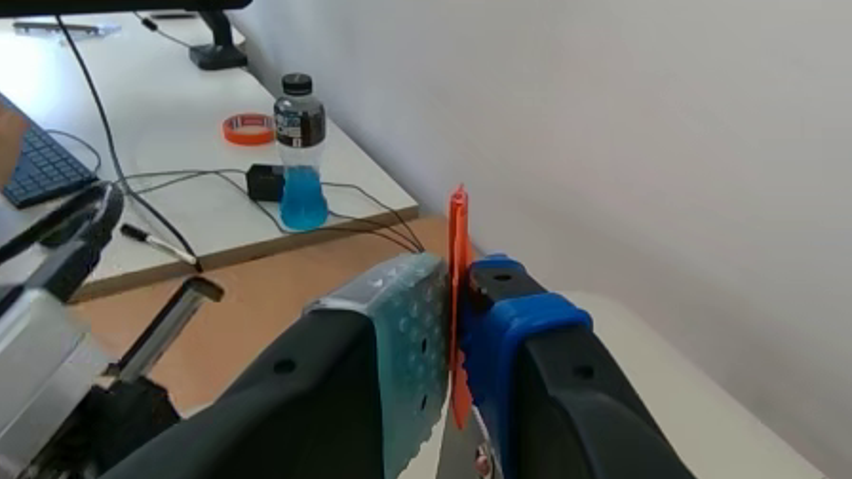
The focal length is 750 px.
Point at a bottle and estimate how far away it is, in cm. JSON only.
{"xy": [299, 118], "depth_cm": 99.9}
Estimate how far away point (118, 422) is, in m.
0.242
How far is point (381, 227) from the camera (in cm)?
114.9
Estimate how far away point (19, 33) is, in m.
1.591
